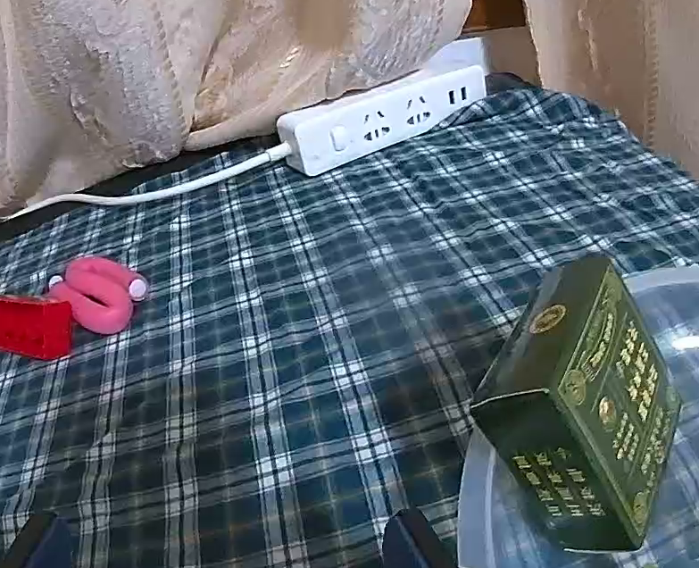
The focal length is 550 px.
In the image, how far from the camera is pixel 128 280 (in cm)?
30.4

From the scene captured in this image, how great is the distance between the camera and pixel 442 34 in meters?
0.398

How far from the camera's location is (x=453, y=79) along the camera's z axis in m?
0.433

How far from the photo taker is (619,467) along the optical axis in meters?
0.135

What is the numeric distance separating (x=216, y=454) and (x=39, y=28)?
1.070ft

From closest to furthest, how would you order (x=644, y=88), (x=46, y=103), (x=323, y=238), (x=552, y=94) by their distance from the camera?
(x=323, y=238) < (x=46, y=103) < (x=552, y=94) < (x=644, y=88)

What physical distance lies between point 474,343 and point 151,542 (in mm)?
157

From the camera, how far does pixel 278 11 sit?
1.441 feet

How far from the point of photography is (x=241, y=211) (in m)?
0.379

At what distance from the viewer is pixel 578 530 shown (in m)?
0.147

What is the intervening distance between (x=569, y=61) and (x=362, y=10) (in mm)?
274

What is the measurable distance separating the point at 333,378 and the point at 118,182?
0.336 m

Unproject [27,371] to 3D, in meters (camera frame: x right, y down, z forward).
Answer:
(-0.184, 0.047, 0.274)

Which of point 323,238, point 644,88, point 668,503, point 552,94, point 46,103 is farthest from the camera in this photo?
point 644,88

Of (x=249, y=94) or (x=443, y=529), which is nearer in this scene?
(x=443, y=529)

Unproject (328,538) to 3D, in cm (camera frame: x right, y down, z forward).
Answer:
(-0.5, 8.6, 17.4)

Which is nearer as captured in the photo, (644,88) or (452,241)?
(452,241)

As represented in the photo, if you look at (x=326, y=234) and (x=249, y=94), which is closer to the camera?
(x=326, y=234)

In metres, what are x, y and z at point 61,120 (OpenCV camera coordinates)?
(-0.229, -0.145, 0.399)

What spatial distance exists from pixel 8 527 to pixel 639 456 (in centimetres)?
24.1

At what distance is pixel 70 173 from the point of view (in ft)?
1.491

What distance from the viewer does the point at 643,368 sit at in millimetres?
157

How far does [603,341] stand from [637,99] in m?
0.449
